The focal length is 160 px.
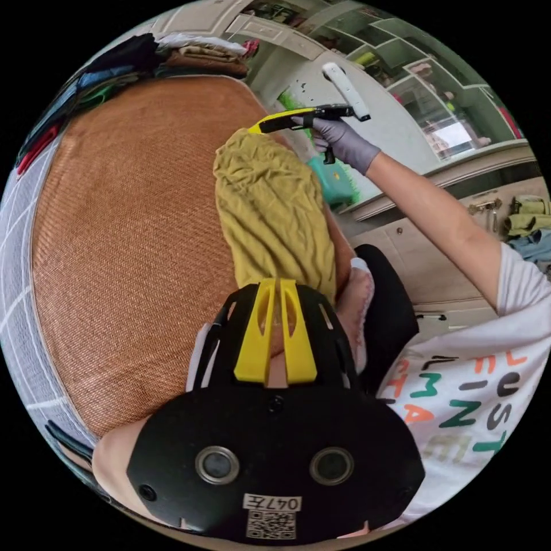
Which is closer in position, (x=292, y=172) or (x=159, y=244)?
(x=159, y=244)

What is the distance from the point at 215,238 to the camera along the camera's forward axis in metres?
0.390

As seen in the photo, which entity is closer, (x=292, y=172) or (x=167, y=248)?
(x=167, y=248)

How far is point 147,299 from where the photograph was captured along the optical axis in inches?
11.55

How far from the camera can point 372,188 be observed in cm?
145.6

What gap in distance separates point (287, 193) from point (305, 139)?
196.9cm

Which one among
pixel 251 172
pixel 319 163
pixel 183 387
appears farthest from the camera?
pixel 319 163

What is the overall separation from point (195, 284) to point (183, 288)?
3.0 centimetres

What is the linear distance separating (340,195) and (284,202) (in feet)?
3.640

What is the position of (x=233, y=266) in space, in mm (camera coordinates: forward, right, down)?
(401, -112, -38)

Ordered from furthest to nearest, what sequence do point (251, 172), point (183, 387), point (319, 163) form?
point (319, 163) → point (251, 172) → point (183, 387)

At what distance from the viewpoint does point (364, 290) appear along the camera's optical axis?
1.659 feet

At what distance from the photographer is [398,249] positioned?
137.1 cm

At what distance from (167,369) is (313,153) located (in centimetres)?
243.1

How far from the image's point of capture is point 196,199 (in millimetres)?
375

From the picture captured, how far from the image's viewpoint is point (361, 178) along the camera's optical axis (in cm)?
147.8

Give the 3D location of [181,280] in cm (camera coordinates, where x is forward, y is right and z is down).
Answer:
(33.7, -22.4, -0.2)

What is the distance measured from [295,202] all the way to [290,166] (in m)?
0.157

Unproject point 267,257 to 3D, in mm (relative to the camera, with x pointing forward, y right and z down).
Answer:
(418, -25, -63)

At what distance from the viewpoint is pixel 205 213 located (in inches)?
15.14

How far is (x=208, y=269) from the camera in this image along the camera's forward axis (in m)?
0.371

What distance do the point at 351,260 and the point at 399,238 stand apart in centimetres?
117.2
